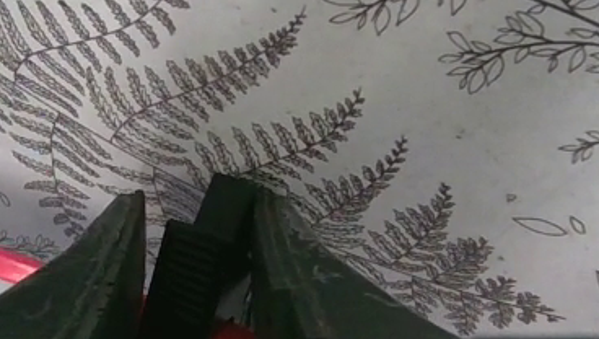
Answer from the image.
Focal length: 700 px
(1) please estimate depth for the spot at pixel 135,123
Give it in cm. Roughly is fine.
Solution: Estimated at 15 centimeters.
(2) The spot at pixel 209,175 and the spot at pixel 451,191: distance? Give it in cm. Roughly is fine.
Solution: ~5 centimeters
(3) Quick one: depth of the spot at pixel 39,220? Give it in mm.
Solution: 179 millimeters or so.
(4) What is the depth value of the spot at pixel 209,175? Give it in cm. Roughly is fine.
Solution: Estimated at 15 centimeters.
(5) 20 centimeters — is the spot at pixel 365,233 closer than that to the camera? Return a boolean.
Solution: True
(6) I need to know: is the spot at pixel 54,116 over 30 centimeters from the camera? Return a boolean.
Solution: False
